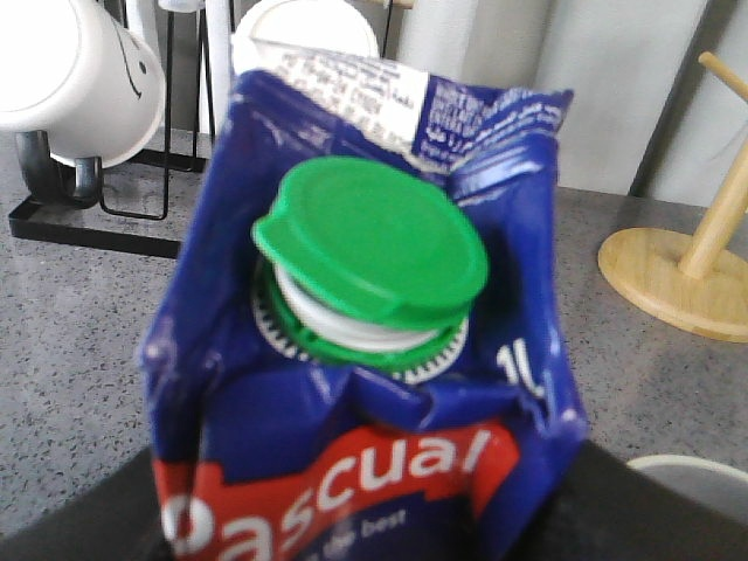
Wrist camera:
- The white mug at (84, 82) or the cup at (699, 478): which one is farther away from the camera?
= white mug
- Tell me if the green round cap at (369, 236) is wider than 0.063 m. Reply YES or NO.
= NO
- The green round cap at (369, 236) is how far from the camera, in meters? Number only.
= 0.070
